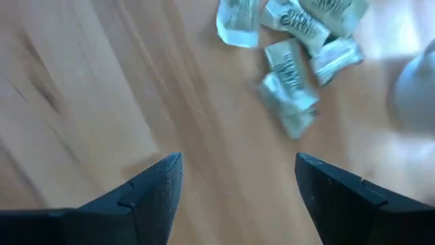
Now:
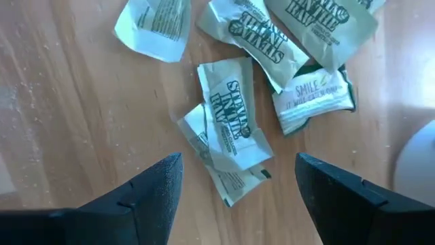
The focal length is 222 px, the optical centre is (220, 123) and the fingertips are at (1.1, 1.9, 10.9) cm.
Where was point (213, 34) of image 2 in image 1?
[271, 26]
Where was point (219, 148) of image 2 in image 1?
[287, 98]
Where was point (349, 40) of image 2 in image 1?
[353, 17]
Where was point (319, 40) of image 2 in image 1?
[335, 20]
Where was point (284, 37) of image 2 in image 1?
[314, 21]
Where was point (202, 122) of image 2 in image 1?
[274, 84]
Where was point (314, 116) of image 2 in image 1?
[338, 70]
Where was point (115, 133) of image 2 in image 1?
[217, 102]
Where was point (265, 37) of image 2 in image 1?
[304, 23]
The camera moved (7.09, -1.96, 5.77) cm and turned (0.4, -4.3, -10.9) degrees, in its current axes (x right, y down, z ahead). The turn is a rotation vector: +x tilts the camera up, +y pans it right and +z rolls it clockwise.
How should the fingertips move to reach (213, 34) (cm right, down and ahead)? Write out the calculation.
Same point in image 1: (271, 26)
Lens distortion: small
Without the rotation = (271, 26) rotated by (-0.4, 4.3, 10.9) degrees = (306, 39)
Parallax in x = 306 - 213 = 93 px
Pixels from centre = 306 - 220 = 86 px
Depth = (focal length * move right - pixels from centre * move ahead) / parallax = (222 * 7.09 - 86 * 5.77) / 93 = (1573.98 - 496.22) / 93 = 1077.76 / 93 = 11.6 cm
Right of the camera = (x - centre x) * depth / focal length = (213 - 220) * 11.6 / 222 = -0.4 cm
Down from the camera = (y - centre y) * depth / focal length = (34 - 123) * 11.6 / 222 = -4.7 cm
From the fingertips = (right, down, depth) - fingertips = (-0.4, -4.7, 11.6) - (1.1, 1.9, 10.9) = (-1.5, -6.6, 0.7) cm
Is that point where the fingertips would close? no
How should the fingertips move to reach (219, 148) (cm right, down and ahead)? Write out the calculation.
Same point in image 1: (287, 98)
Lens distortion: small
Without the rotation = (287, 98) rotated by (-0.4, 4.3, 10.9) degrees = (309, 114)
Parallax in x = 309 - 219 = 90 px
Pixels from centre = 309 - 220 = 89 px
Depth = (focal length * move right - pixels from centre * move ahead) / parallax = (222 * 7.09 - 89 * 5.77) / 90 = (1573.98 - 513.53) / 90 = 1060.45 / 90 = 11.8 cm
Right of the camera = (x - centre x) * depth / focal length = (219 - 220) * 11.8 / 222 = -0.1 cm
Down from the camera = (y - centre y) * depth / focal length = (148 - 123) * 11.8 / 222 = 1.3 cm
From the fingertips = (right, down, depth) - fingertips = (-0.1, 1.3, 11.8) - (1.1, 1.9, 10.9) = (-1.2, -0.6, 0.9) cm
Is that point where the fingertips would close? maybe
